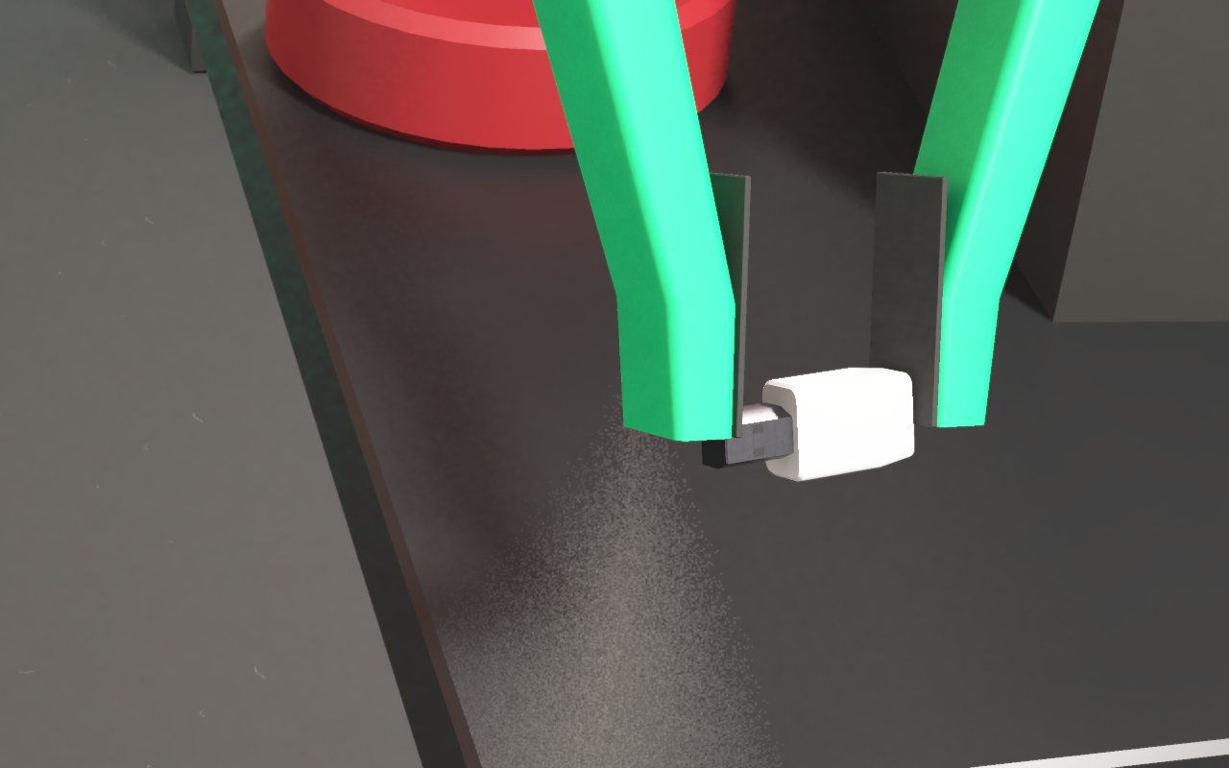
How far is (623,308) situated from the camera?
374 mm

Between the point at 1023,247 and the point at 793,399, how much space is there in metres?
0.240

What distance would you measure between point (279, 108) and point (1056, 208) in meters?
0.197

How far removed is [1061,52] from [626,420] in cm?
8.8

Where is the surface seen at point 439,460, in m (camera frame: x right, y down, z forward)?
(-0.036, 0.016, 0.515)

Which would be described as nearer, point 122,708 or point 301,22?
point 301,22

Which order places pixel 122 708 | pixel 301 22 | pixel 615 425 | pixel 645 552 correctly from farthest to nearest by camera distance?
pixel 122 708, pixel 301 22, pixel 615 425, pixel 645 552

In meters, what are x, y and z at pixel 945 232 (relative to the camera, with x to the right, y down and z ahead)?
(0.050, -0.023, 0.383)

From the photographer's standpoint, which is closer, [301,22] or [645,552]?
[645,552]

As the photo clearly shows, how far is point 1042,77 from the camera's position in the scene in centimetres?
38.8

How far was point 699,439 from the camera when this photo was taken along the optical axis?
0.367 m

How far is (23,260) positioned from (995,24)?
1.589 m

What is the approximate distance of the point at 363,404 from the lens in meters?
0.530

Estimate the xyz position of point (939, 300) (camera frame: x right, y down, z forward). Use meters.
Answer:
(0.049, -0.013, 0.384)

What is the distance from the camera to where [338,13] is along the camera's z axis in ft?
2.040

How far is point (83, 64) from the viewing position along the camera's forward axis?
2184mm

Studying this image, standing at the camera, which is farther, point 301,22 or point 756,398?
point 301,22

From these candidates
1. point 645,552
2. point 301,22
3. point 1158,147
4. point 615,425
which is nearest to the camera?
point 645,552

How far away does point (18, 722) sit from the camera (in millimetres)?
1462

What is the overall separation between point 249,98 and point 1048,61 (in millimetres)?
305

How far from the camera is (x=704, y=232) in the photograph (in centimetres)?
36.2

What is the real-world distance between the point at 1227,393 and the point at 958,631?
12.0 cm

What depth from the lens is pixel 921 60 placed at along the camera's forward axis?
2.231 ft
